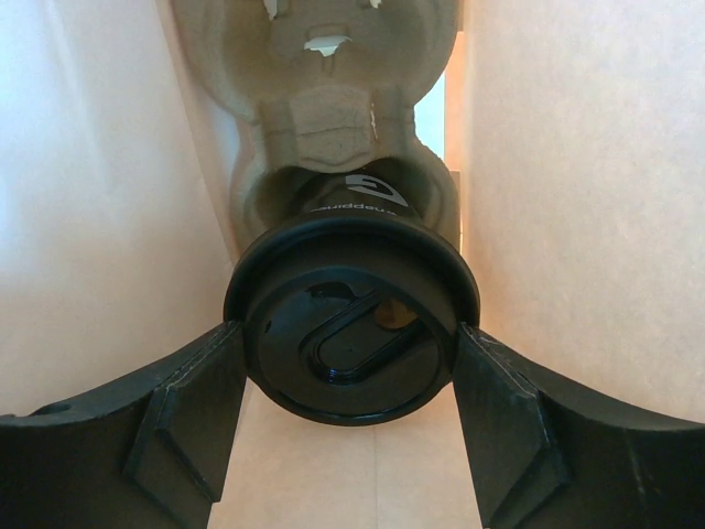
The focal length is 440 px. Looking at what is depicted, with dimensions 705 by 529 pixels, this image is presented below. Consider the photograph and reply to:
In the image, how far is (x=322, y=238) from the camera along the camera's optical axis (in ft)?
0.427

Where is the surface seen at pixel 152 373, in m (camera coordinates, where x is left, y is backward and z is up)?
(0.044, -0.096, -0.024)

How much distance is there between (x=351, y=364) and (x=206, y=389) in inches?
1.91

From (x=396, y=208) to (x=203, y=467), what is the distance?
0.098 meters

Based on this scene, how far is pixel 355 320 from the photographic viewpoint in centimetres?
13.2

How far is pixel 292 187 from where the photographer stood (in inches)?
6.94

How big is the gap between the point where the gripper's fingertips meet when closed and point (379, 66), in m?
0.088

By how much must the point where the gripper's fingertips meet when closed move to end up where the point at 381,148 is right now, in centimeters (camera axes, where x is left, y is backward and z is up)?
(-1.5, -1.2, 6.1)

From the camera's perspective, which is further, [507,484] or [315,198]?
[315,198]

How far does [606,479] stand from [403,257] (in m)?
0.080

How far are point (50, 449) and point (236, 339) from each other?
83 mm

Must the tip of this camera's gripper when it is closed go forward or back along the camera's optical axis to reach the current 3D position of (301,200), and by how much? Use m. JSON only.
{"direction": "forward", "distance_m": 0.026}

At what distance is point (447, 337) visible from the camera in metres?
0.128

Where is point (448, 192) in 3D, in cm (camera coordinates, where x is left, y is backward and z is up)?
(-4.0, -17.4, 2.8)

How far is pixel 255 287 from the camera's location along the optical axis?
0.443 ft

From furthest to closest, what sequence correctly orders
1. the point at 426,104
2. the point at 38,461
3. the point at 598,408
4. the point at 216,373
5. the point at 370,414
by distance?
1. the point at 426,104
2. the point at 370,414
3. the point at 216,373
4. the point at 598,408
5. the point at 38,461

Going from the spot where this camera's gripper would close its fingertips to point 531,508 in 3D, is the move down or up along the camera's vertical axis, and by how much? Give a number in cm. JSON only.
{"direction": "down", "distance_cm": 2.9}

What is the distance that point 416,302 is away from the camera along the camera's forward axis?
0.401 feet

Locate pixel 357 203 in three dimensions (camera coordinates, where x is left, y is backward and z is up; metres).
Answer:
(-0.002, -0.148, 0.020)

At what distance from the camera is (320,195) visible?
165 millimetres

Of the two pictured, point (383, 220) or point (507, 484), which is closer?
point (507, 484)

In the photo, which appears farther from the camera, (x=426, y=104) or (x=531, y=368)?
(x=426, y=104)

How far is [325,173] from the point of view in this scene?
170mm

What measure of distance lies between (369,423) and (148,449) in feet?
0.275

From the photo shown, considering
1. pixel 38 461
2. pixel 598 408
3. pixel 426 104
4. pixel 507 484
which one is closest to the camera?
pixel 38 461

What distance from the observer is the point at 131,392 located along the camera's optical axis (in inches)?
3.27

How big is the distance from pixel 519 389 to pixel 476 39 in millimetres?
127
